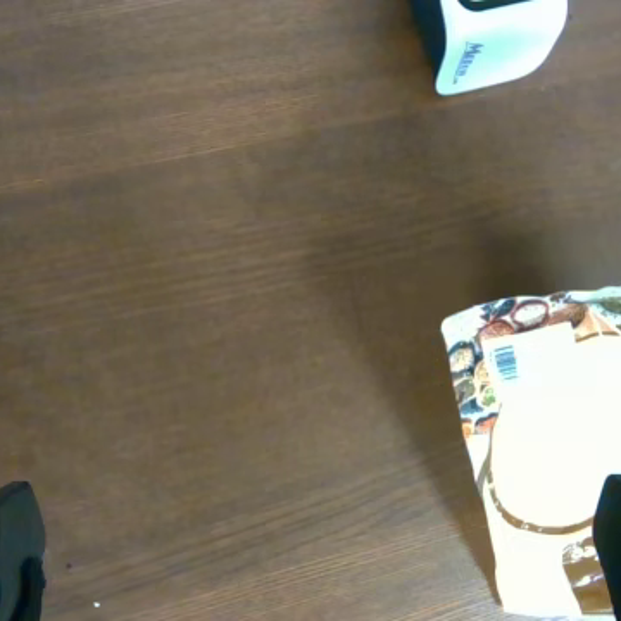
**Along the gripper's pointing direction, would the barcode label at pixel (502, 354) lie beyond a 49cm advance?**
no

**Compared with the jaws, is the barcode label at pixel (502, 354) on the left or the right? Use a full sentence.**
To bring the tool in line with the barcode label at pixel (502, 354), nudge it right.

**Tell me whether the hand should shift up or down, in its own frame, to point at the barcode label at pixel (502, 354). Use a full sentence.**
In the gripper frame, pointing straight at the barcode label at pixel (502, 354) requires the gripper to move down.

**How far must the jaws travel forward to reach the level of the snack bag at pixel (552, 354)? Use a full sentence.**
Along the tool axis, the snack bag at pixel (552, 354) sits beyond the tool tip by 20.7cm.

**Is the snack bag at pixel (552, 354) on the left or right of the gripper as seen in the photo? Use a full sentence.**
In the photo, the snack bag at pixel (552, 354) is found to the right of the gripper.

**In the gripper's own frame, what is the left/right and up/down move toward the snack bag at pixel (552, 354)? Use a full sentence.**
To center the snack bag at pixel (552, 354) on the tool axis, the gripper moves 13.2cm right and 9.1cm down.

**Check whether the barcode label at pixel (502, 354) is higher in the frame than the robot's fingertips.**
Yes.

